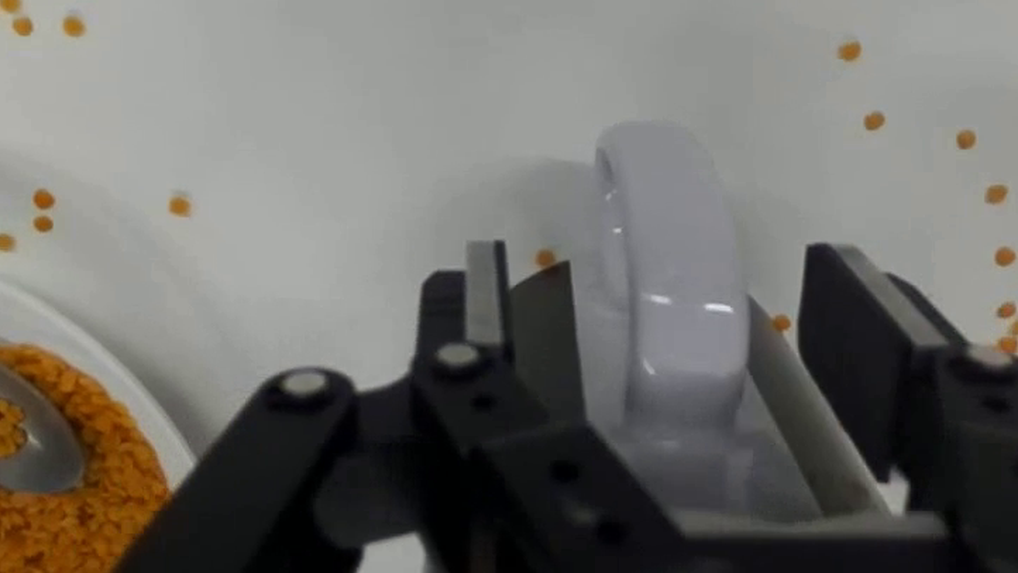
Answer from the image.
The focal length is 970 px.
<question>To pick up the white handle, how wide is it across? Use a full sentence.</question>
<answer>To fit around the white handle, the fingers should spread 22 millimetres.</answer>
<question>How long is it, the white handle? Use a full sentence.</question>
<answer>In the real world, the longest dimension of the white handle is about 52 millimetres.</answer>
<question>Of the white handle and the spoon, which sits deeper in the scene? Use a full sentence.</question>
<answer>Of the white handle and the spoon, the one with the larger depth is the spoon.</answer>
